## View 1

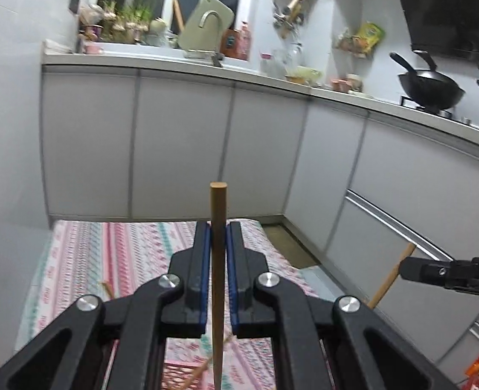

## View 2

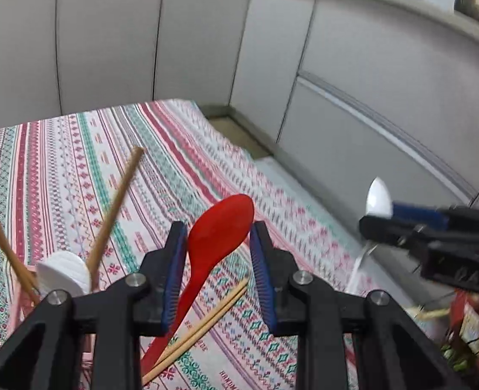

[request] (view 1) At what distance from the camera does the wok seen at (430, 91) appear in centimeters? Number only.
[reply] 73.7
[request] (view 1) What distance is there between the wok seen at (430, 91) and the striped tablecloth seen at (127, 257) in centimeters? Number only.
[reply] 110.8
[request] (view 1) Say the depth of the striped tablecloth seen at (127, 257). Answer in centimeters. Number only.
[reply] 51.9
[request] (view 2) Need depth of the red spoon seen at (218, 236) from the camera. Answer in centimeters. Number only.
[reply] 11.8
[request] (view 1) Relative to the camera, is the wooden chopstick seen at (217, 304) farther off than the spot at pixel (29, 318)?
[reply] Nope.
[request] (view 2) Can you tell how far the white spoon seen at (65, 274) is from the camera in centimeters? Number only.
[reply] 13.6
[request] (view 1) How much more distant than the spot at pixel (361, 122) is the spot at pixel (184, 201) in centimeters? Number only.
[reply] 21.1
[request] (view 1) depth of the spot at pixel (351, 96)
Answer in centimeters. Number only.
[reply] 86.6
